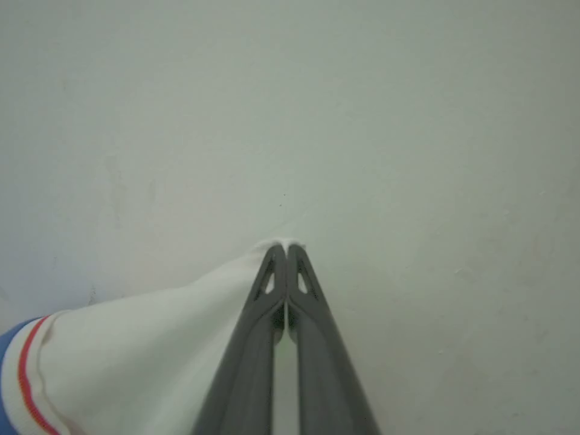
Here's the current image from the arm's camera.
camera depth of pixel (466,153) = 130 mm
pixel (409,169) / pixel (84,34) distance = 157 mm
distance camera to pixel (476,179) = 133 mm
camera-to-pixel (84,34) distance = 134 mm
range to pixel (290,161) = 141 mm
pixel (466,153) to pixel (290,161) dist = 77 mm
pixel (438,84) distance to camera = 131 mm
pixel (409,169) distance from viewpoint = 135 mm
